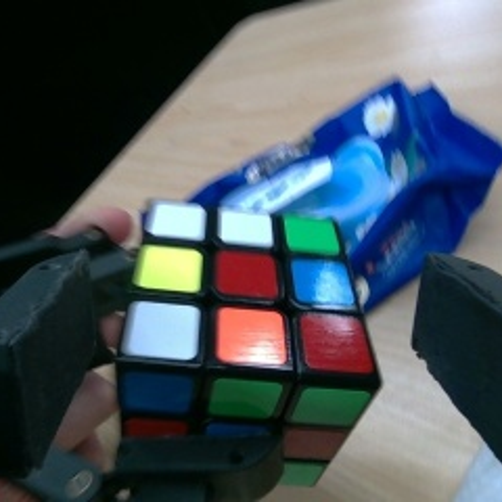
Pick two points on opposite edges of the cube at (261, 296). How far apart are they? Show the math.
Real size ≈ 5.8 cm
Edges: (236, 434), (277, 214)
Size in pixels = √((277 - 236)² + (434 - 214)²) = 224 px
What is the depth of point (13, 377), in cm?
6.1
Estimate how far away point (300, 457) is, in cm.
11.5
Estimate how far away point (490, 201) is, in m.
0.23
